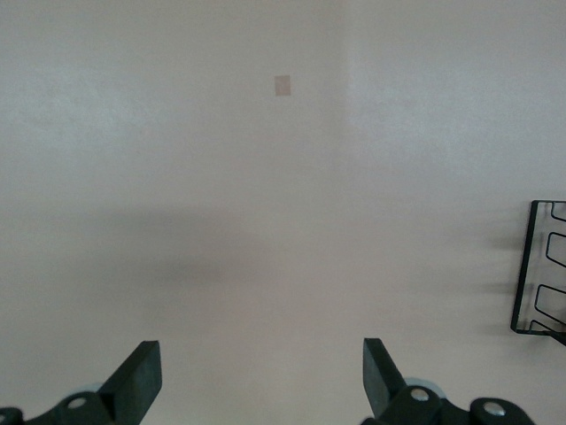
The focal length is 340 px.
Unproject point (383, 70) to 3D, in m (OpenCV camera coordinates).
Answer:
(0.151, -0.215, 0.518)

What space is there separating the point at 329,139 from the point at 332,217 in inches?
4.86

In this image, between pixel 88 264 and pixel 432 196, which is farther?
pixel 88 264

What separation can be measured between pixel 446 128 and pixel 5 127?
697mm

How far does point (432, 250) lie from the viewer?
0.559 meters

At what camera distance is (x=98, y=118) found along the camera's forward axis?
0.542 metres

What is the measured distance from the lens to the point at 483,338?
581 mm

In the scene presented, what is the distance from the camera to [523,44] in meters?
0.506

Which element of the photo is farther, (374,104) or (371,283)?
(371,283)

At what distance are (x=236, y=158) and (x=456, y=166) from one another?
0.347m

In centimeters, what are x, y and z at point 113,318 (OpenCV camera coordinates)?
(-29.5, 18.5, 59.5)

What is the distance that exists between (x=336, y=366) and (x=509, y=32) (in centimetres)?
59.5

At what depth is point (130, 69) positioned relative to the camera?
52.9 cm

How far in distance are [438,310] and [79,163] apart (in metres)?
0.641

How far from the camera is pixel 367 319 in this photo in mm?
581

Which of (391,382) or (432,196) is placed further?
(432,196)

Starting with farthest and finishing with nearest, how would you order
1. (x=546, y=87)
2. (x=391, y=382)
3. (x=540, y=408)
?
(x=540, y=408), (x=546, y=87), (x=391, y=382)

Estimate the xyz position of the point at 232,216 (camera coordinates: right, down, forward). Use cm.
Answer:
(-8.2, 0.7, 56.0)

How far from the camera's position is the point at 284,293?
578 millimetres

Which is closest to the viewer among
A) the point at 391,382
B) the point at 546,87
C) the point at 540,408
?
the point at 391,382

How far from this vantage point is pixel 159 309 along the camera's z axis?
1.934 ft

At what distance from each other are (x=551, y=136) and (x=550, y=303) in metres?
0.275

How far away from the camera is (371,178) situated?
544 mm
